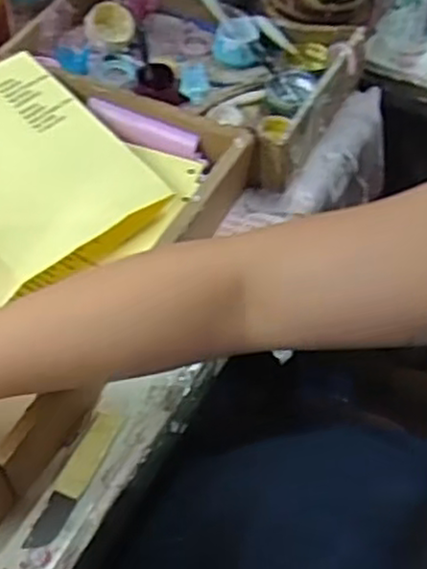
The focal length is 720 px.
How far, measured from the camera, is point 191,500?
0.60 m

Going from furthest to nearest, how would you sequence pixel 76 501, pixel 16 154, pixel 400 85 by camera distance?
pixel 400 85, pixel 16 154, pixel 76 501

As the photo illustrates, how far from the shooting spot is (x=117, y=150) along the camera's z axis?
2.072 ft

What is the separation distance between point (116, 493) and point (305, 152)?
370mm

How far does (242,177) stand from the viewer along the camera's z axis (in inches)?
24.06

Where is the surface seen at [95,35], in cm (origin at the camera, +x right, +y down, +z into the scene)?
(-12.0, -25.0, 75.9)

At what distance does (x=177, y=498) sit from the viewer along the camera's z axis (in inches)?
23.77

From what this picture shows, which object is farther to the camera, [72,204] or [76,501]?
[72,204]

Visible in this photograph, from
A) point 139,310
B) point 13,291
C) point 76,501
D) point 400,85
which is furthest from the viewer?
point 400,85

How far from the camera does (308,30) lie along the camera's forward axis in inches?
29.43

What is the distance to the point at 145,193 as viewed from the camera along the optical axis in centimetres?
59.2

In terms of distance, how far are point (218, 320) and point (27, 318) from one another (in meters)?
0.10

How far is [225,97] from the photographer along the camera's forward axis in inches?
28.03

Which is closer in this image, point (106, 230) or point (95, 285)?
point (95, 285)

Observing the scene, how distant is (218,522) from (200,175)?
0.967 feet

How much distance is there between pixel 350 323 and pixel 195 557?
295 millimetres

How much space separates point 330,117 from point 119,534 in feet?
1.36

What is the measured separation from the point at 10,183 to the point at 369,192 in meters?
0.40

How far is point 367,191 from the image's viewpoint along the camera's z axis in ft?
2.61

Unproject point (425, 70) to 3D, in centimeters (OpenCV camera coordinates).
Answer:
(21.3, -21.3, 76.0)

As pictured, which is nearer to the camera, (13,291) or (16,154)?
(13,291)

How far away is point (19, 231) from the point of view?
560 mm

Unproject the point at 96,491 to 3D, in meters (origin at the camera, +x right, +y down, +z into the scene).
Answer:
(-0.078, 0.137, 0.466)
